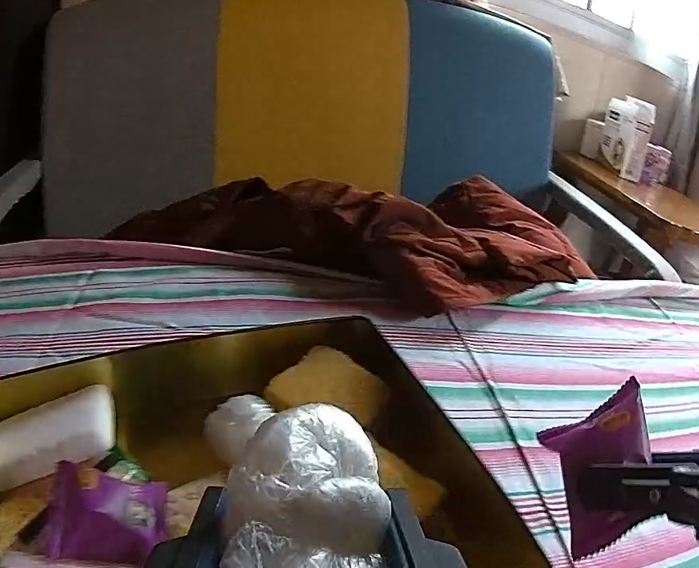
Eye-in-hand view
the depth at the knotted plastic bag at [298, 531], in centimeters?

9.0 cm

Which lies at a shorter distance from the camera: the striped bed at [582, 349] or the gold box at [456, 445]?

The gold box

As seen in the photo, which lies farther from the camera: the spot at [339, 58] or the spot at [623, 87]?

The spot at [623, 87]

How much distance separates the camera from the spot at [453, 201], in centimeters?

79.9 cm

